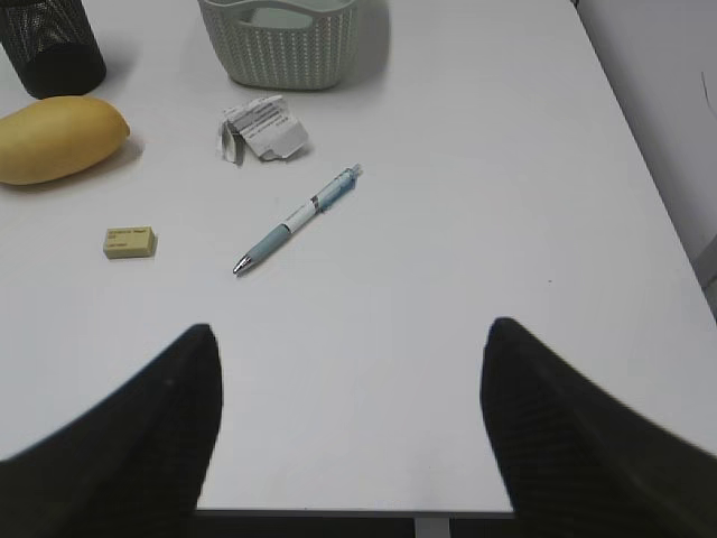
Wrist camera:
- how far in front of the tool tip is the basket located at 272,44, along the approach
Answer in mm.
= 415
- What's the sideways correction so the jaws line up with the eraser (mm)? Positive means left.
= +164
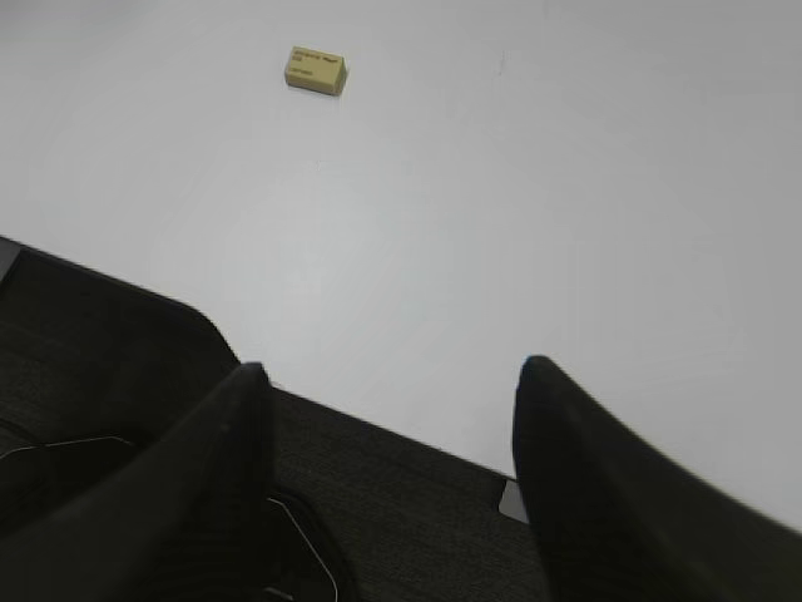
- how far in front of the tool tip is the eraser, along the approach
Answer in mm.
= 282
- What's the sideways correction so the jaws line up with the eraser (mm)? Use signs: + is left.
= +44
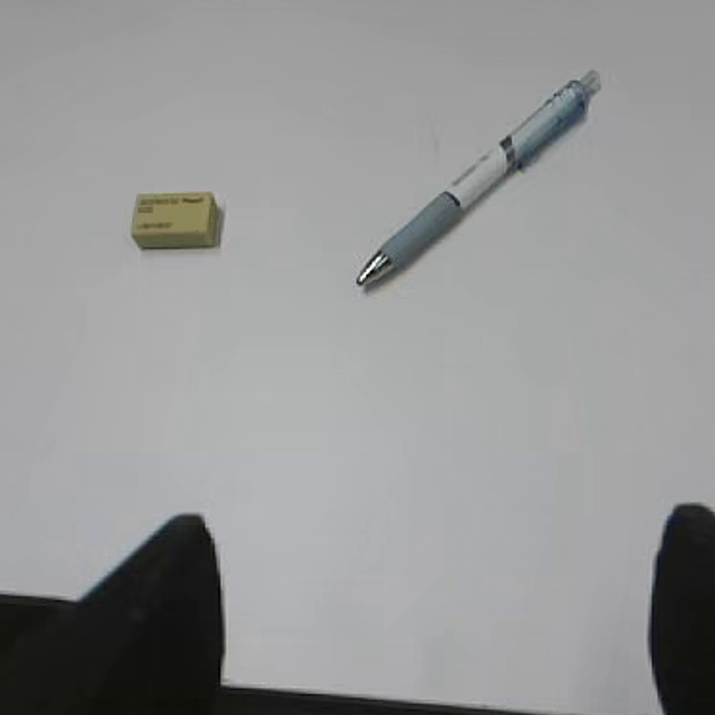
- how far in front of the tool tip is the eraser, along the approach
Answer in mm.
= 283
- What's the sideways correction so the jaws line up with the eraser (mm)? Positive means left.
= +101
